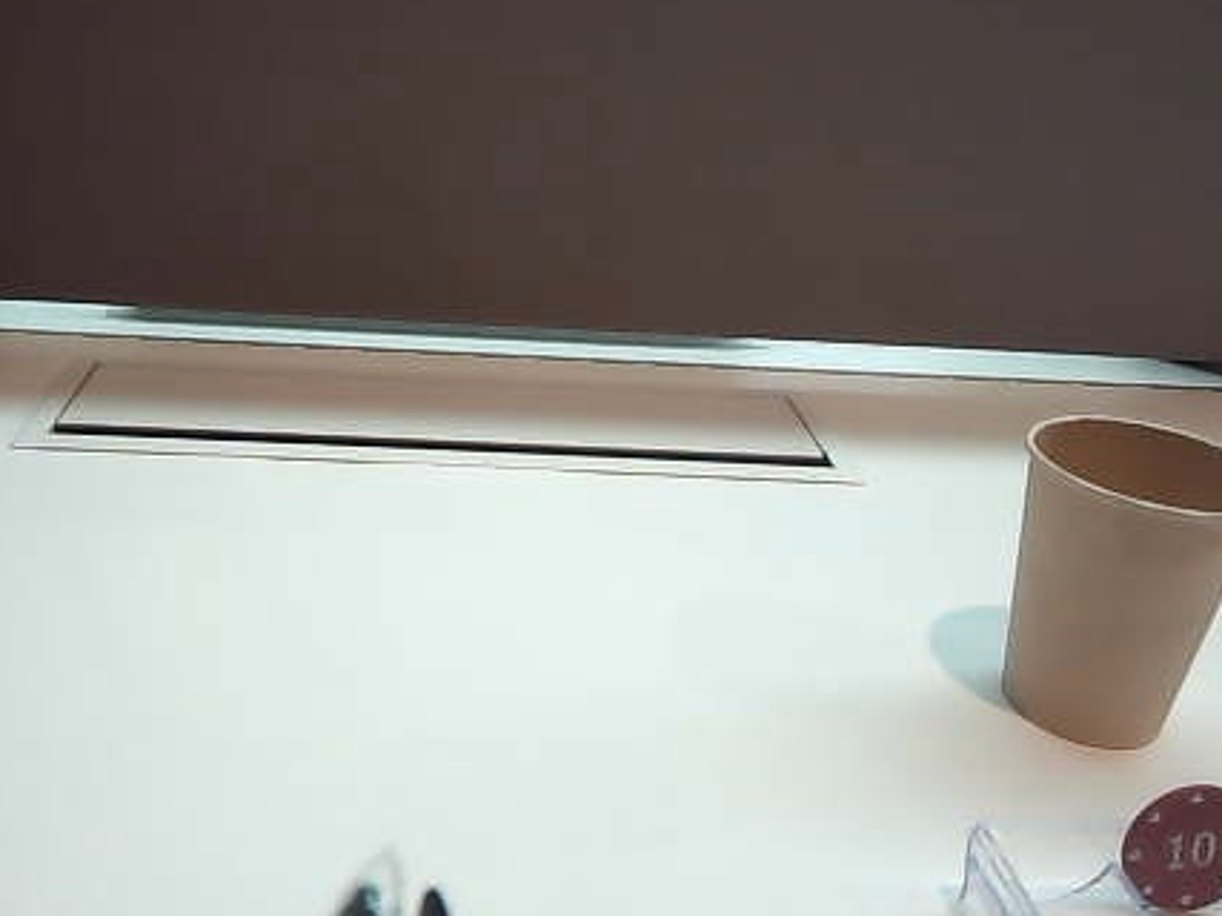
Is the strip of image to the left of the tan paper cup narrower than the strip to its right?
no

Want the tan paper cup farther from the image centre? Push it from which side, right or left?
left

